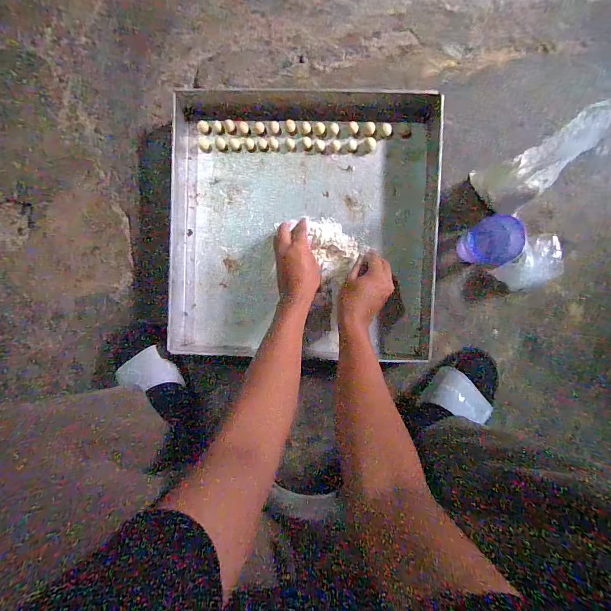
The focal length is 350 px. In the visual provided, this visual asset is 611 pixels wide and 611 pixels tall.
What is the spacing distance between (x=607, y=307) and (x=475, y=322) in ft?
0.70

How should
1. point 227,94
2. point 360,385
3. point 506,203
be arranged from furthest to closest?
point 227,94 → point 506,203 → point 360,385

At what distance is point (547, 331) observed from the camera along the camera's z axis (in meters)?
0.61

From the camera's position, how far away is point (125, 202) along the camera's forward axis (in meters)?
0.68

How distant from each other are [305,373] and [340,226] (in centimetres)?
28.7

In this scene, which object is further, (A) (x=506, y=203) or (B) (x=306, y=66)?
(B) (x=306, y=66)

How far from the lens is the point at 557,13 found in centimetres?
62.6

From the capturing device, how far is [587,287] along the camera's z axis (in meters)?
0.65

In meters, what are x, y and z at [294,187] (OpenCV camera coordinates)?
(-0.020, -0.220, 0.659)

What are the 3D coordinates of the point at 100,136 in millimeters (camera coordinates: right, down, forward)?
(-394, -325, 680)

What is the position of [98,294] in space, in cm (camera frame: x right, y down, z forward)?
(-40.4, -2.1, 69.2)

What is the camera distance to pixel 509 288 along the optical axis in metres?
0.61

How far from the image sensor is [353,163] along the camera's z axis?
64.2cm

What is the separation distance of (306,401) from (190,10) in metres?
0.73

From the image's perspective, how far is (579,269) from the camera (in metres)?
0.66

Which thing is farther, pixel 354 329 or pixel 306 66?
pixel 306 66

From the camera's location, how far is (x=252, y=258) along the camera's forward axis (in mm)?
672

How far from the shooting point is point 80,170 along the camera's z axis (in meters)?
0.68

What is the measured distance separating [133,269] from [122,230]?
7.8 centimetres

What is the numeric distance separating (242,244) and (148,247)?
18.5 cm

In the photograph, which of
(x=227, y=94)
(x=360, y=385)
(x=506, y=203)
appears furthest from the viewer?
(x=227, y=94)

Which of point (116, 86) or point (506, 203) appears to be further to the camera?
point (116, 86)

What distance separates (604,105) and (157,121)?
68.7 cm
